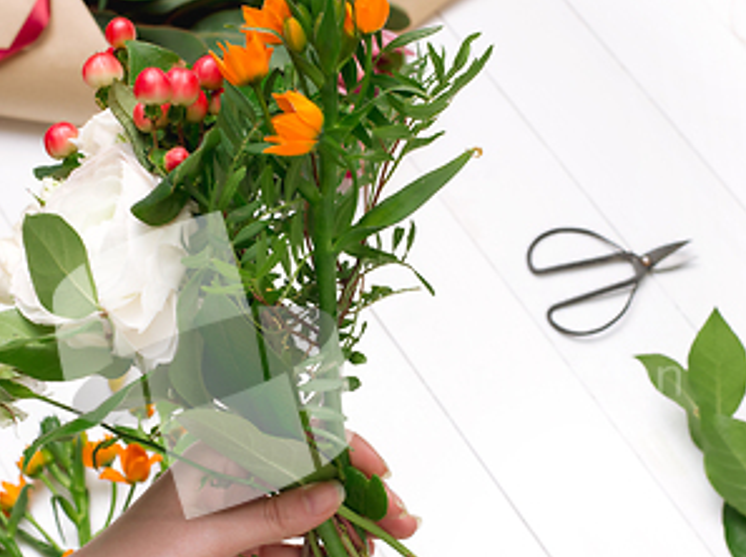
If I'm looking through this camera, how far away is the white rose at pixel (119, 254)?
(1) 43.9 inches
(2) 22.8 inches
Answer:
2
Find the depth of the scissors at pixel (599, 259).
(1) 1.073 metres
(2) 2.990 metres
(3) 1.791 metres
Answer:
1
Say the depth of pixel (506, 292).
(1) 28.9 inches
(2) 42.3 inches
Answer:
2
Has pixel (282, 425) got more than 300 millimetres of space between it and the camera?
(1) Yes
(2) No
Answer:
1
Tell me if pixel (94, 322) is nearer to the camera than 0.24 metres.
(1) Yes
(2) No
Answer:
2
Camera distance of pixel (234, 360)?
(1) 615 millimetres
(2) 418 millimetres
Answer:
1
